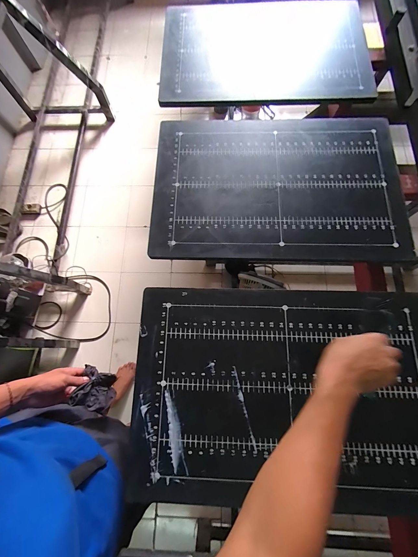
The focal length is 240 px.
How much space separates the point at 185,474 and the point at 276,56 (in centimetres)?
130.1

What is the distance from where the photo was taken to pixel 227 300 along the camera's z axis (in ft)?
1.68

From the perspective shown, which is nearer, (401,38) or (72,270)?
(401,38)

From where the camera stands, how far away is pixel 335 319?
1.639 ft

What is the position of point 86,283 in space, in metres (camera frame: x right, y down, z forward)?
(-0.785, 0.035, 1.507)

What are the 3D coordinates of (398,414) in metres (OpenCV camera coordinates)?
(0.355, 0.258, 0.443)

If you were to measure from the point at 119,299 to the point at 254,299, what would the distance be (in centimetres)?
116.9

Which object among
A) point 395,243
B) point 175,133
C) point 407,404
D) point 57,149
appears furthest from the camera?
point 57,149

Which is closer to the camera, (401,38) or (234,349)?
(234,349)

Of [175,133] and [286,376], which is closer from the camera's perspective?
[286,376]

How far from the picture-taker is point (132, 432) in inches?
22.88

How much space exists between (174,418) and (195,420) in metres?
0.04

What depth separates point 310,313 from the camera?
50.4 centimetres

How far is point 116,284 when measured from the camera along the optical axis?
1.51 metres

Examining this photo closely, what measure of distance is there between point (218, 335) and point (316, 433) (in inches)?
9.63

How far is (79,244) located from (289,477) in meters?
1.70

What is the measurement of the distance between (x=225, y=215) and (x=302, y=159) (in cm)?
25.4

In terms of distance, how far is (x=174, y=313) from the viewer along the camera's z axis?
0.51 m

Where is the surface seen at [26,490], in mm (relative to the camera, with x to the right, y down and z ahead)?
(-223, 260, 276)

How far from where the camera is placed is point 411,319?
0.50 m

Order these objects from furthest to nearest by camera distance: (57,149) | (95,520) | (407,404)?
(57,149) > (407,404) > (95,520)

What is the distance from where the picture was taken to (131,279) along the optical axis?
150.4 cm

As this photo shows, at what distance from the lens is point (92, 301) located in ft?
4.87
